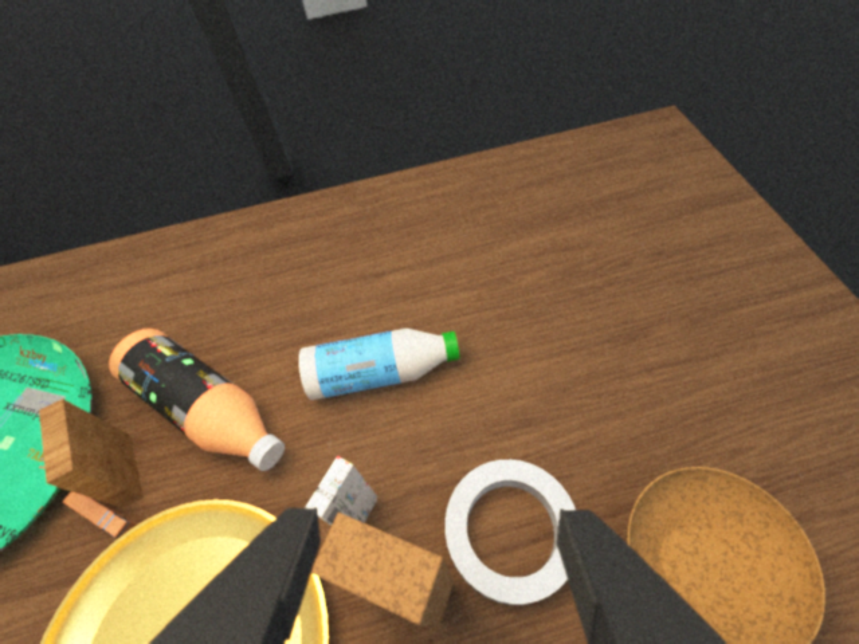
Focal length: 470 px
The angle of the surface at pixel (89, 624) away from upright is 69 deg.
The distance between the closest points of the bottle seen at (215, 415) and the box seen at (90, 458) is 1.3 in.
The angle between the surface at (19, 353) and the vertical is 51 deg.
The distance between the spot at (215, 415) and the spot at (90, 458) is 4.1 in.
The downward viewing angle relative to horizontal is 57 deg.
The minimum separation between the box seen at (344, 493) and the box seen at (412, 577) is 1.1 in.
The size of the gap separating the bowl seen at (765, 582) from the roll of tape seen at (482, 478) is 1.4 in.
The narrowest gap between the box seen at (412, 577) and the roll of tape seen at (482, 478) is 0.3 in.
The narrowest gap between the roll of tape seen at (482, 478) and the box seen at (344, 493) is 2.6 in.
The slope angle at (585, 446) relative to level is 0 deg.
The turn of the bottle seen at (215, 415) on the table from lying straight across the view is 34 deg.
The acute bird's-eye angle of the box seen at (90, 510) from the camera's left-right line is 26 deg.
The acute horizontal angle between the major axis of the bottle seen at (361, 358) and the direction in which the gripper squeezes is 10 deg.
